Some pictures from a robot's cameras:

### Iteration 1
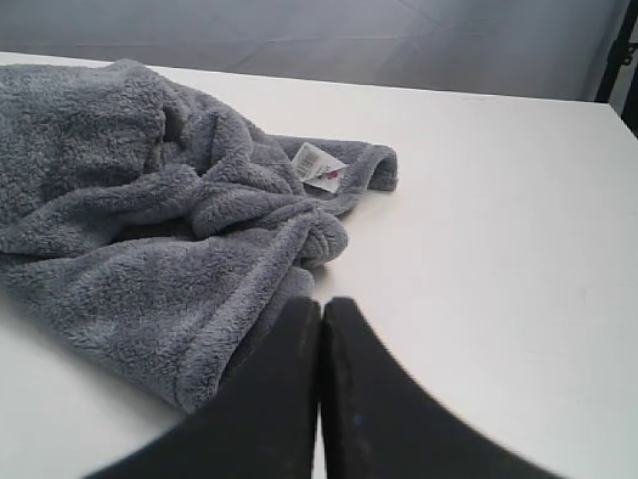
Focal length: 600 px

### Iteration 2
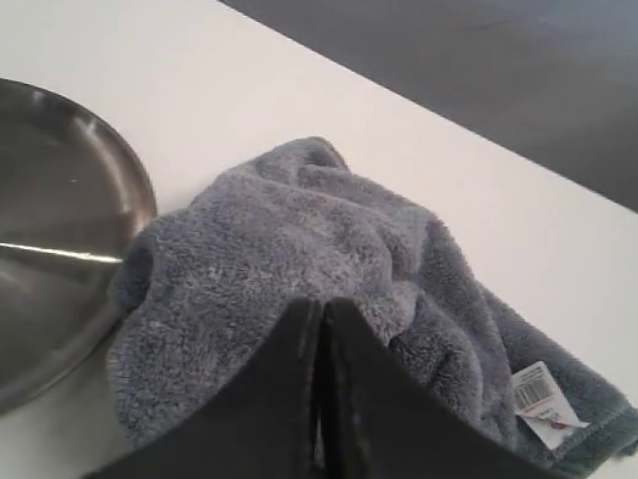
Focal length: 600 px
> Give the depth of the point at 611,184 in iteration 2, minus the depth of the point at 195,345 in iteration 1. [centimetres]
71.1cm
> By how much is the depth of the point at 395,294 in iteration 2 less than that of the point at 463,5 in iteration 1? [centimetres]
73.3cm
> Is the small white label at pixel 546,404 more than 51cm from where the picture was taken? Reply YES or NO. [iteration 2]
NO
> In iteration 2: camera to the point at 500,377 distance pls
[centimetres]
approximately 36.2cm
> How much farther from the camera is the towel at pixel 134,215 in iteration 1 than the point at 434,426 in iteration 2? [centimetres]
28.1cm
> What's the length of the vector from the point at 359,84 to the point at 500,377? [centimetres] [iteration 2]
approximately 30.9cm
